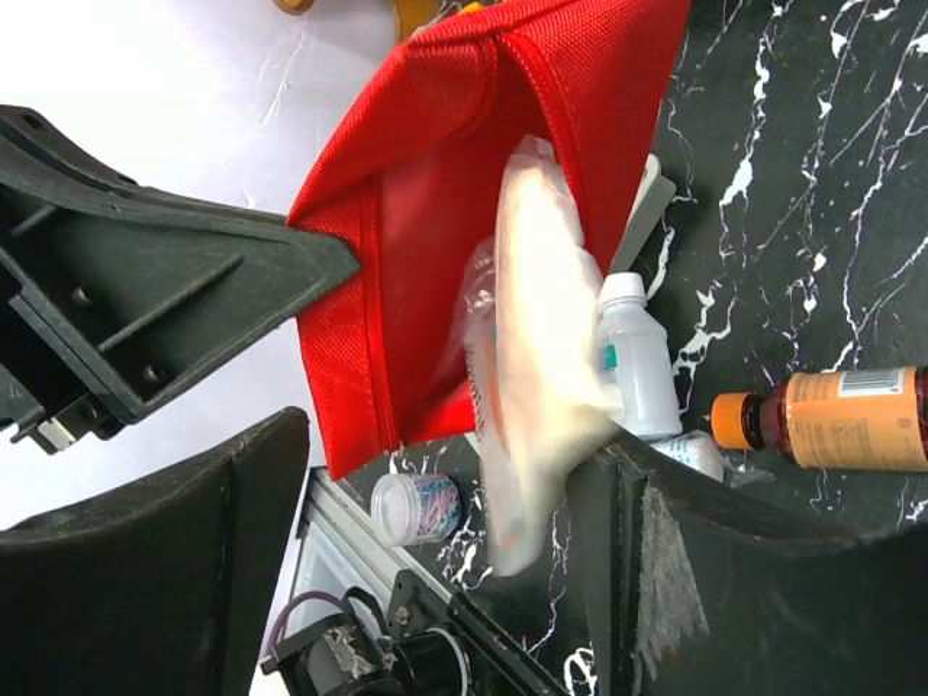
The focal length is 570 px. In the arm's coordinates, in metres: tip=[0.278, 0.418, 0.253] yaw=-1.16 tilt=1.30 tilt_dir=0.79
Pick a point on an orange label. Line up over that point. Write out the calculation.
Orange label: pixel (848, 419)
Going straight down, the gripper lands at: (770, 446)
Gap right in the picture ≈ 0.036 m
Gap up in the picture ≈ 0.008 m
Picture right, in the arm's axes = (cos(yaw), sin(yaw)) = (cos(-1.16), sin(-1.16)) = (0.399, -0.917)
Picture up, in the arm's axes = (-sin(yaw), cos(yaw)) = (0.917, 0.399)
Move = gap right × picture right + gap up × picture up = 0.036 × (0.399, -0.917) + 0.008 × (0.917, 0.399) = (0.022, -0.030) m
Target = tip + move = (0.278, 0.418) + (0.022, -0.030) = (0.300, 0.388) m
Distance to move = √(0.022² + (-0.030)²) = 0.037 m
Lined up already (within 0.02 m)? 0.037 ≥ 0.02, so no
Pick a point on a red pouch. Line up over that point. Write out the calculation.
Red pouch: pixel (572, 73)
Going straight down, the gripper lands at: (770, 446)
Gap right in the picture ≈ 0.050 m, ignoring height (the point only appears left of the landing spot because of the viewpoint)
Gap up in the picture ≈ 0.073 m
Picture right, in the arm's axes = (cos(yaw), sin(yaw)) = (cos(-1.16), sin(-1.16)) = (0.399, -0.917)
Picture up, in the arm's axes = (-sin(yaw), cos(yaw)) = (0.917, 0.399)
Move = gap right × picture right + gap up × picture up = 0.050 × (0.399, -0.917) + 0.073 × (0.917, 0.399) = (0.087, -0.017) m
Target = tip + move = (0.278, 0.418) + (0.087, -0.017) = (0.365, 0.401) m
Distance to move = √(0.087² + (-0.017)²) = 0.089 m
Lined up already (within 0.02 m)? 0.089 ≥ 0.02, so no
